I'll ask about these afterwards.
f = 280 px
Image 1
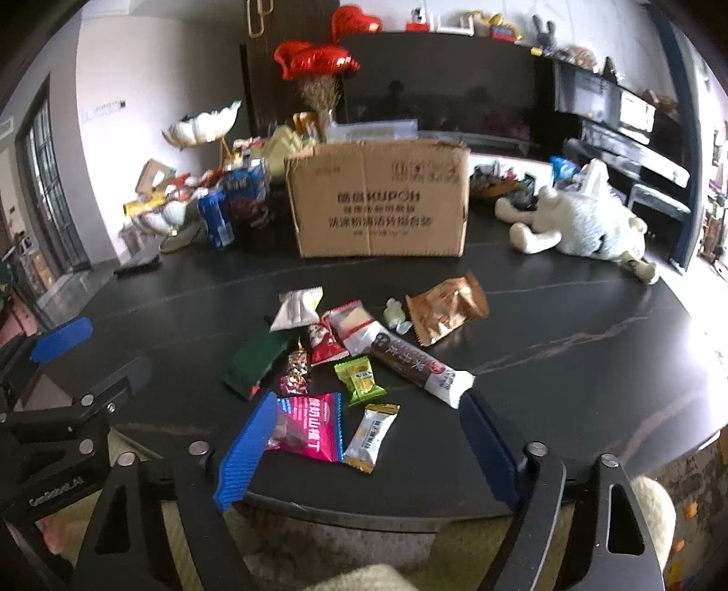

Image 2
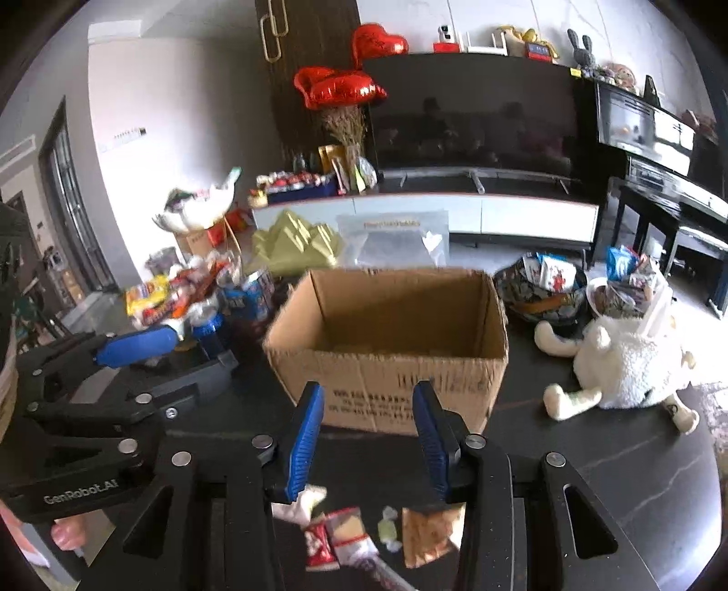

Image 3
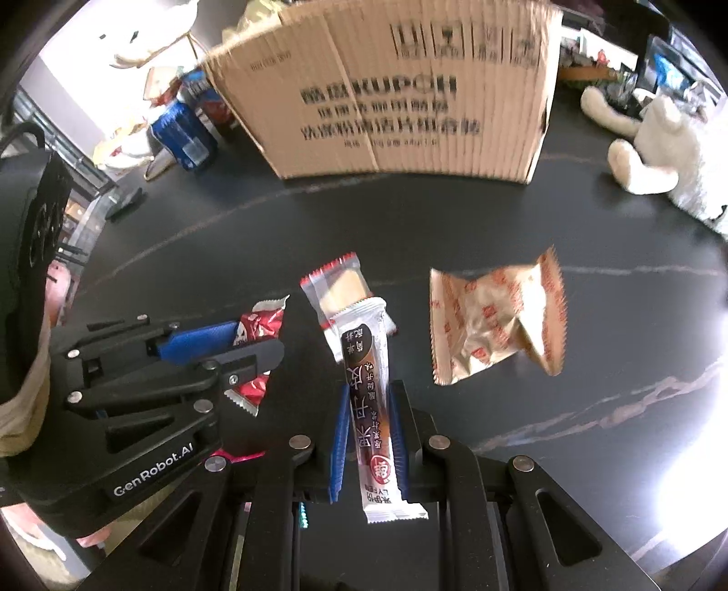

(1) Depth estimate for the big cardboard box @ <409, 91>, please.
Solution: Depth: 5.3 inches.
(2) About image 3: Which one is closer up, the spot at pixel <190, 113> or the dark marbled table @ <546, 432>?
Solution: It looks like the dark marbled table @ <546, 432> is nearer.
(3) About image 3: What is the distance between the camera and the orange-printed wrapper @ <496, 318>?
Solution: It's roughly 4.9 inches from the lens.
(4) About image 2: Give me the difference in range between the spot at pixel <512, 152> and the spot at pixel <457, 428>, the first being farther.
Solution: Approximately 45.0 inches.
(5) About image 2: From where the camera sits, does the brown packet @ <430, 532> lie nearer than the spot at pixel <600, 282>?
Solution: yes
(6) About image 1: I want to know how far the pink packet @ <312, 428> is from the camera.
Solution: 7.5 inches from the camera.
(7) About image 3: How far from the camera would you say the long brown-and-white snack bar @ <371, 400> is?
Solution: Close to 4.5 inches.
